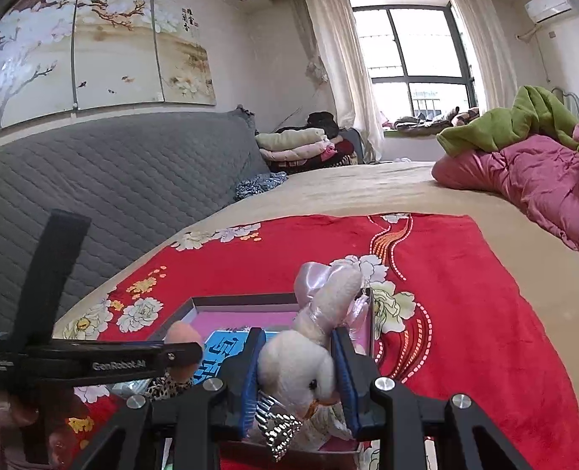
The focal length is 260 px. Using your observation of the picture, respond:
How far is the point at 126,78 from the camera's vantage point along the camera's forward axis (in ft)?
3.224

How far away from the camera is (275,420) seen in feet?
0.287

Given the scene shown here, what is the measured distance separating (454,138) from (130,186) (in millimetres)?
1203

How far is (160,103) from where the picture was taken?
1268mm

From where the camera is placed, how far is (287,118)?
102.30 inches

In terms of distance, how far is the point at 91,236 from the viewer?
649 mm

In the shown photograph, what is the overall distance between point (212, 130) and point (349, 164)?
1.058 meters

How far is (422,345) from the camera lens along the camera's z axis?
23.9 cm

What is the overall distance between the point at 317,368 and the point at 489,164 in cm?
93.2

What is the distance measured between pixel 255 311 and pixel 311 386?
29.9cm

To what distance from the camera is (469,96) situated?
2530 mm

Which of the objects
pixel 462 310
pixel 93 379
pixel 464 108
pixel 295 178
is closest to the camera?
pixel 93 379

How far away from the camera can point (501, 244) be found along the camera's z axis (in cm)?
40.3

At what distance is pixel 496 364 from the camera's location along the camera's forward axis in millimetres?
178

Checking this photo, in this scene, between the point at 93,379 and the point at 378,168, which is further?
the point at 378,168

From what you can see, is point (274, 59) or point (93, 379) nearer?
point (93, 379)

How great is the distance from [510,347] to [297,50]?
3.154m

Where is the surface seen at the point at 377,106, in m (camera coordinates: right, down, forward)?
(0.872, -1.349, 2.338)

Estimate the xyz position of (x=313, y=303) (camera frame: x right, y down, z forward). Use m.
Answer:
(0.012, 0.034, 0.125)

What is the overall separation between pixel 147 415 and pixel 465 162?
103.4 centimetres

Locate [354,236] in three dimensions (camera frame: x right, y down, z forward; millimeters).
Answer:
(139, 2, 544)

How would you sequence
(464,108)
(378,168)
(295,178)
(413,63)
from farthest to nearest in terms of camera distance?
(413,63) → (464,108) → (295,178) → (378,168)
